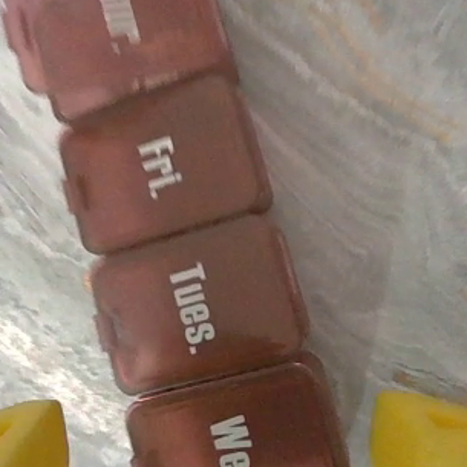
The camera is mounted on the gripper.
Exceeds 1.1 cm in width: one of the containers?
Yes

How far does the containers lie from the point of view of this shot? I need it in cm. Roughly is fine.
12 cm

